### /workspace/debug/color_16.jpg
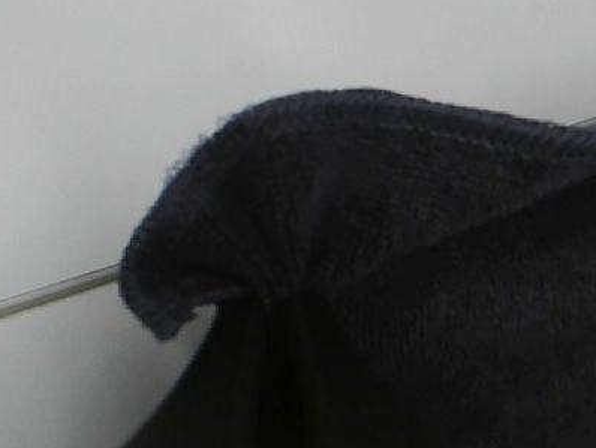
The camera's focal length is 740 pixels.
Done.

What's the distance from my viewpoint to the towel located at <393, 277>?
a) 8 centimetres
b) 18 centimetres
b) 18 centimetres
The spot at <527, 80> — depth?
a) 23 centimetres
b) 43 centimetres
a) 23 centimetres
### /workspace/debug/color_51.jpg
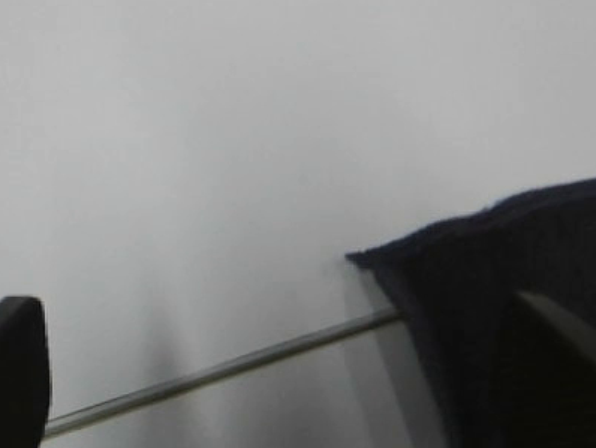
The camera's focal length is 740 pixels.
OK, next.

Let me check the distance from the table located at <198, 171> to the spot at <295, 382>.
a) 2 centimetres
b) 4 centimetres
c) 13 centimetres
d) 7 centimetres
d) 7 centimetres
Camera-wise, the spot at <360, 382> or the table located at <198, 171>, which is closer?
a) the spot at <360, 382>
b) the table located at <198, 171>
a) the spot at <360, 382>
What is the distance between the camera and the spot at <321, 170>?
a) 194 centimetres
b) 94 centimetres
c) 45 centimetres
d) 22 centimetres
d) 22 centimetres
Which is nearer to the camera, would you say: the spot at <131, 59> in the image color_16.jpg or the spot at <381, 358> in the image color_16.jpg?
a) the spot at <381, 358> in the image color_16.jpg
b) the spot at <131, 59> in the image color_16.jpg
a) the spot at <381, 358> in the image color_16.jpg
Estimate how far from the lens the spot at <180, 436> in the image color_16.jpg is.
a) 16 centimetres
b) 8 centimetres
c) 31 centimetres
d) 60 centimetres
b) 8 centimetres
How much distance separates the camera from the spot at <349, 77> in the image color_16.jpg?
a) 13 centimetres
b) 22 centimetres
b) 22 centimetres
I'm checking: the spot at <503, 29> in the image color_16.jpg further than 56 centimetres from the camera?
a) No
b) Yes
a) No
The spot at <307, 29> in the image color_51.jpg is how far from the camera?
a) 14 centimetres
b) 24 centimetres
b) 24 centimetres
